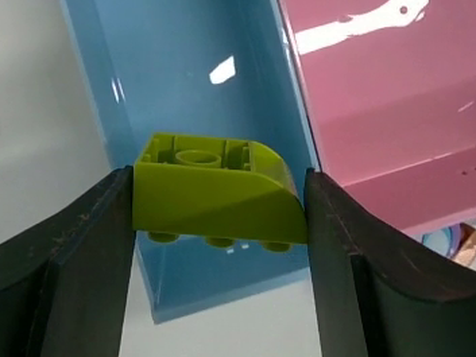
Input: Is the lime brick @ (209, 213) a place that the light blue end bin @ (163, 10) reaches by moving closer to the camera or farther from the camera?
[a] farther
[b] closer
Output: b
Input: Vertically in the frame, which direction is the light blue end bin @ (163, 10) from the lime brick @ (209, 213): down or up?
[a] up
[b] down
Output: a
Input: Which way along the left-right axis of the frame is the light blue end bin @ (163, 10) from the hand?
[a] right
[b] left
Output: b
